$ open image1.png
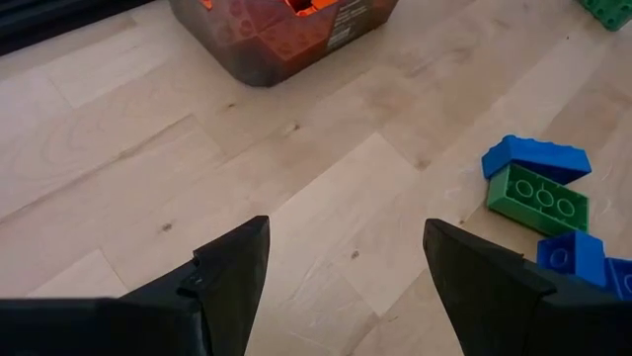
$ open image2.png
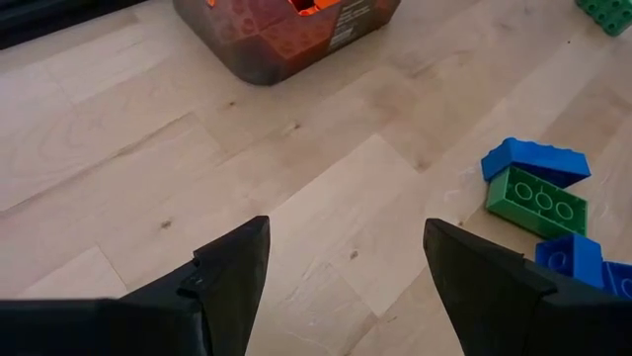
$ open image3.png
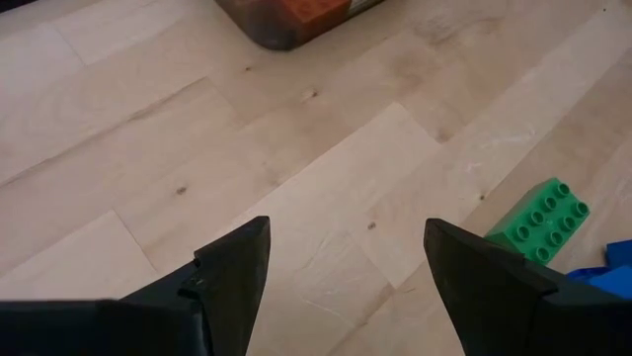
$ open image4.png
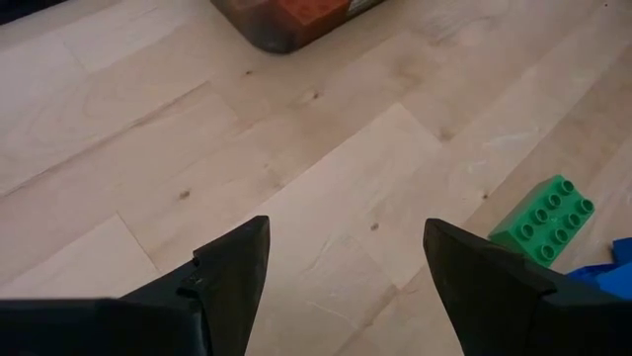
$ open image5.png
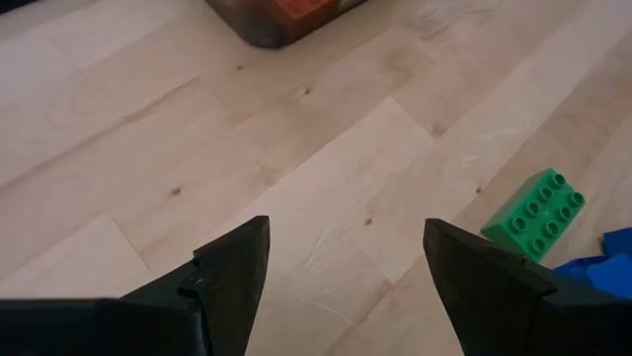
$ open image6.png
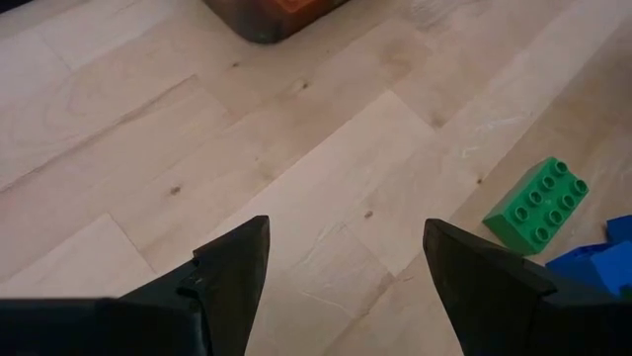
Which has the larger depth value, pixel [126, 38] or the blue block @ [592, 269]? Pixel [126, 38]
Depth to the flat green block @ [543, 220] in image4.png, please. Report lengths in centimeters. 20.4 centimetres
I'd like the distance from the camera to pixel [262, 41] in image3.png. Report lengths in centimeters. 23.8 centimetres
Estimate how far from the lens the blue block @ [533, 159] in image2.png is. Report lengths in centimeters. 23.3 centimetres
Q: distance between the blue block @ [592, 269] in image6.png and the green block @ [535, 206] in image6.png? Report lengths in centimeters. 4.5 centimetres
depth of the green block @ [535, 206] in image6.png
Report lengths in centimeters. 20.1 centimetres
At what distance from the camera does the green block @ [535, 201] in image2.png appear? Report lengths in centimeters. 23.0 centimetres
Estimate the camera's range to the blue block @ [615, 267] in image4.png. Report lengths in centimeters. 19.1 centimetres
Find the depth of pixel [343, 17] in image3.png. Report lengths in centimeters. 25.6 centimetres
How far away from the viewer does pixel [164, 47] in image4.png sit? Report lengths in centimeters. 23.3 centimetres
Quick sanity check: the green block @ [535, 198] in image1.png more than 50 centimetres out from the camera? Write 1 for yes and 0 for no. 0
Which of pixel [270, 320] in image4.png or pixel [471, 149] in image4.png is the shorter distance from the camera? Pixel [270, 320] in image4.png
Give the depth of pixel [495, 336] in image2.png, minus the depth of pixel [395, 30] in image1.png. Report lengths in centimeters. -24.1 centimetres
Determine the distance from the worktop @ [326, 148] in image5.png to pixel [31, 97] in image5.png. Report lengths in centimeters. 19.2 centimetres
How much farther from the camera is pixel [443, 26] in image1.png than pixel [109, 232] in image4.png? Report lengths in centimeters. 14.3 centimetres
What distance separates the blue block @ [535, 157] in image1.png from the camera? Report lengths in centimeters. 23.3 centimetres
